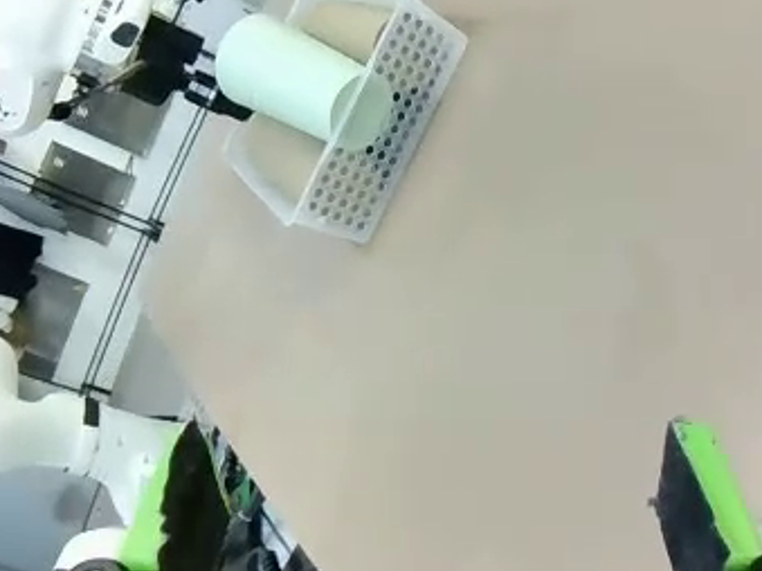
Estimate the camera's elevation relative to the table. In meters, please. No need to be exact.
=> 0.30 meters
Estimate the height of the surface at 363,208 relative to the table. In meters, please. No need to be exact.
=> 0.02 meters
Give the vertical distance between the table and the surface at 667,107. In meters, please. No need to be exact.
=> 0.00 meters
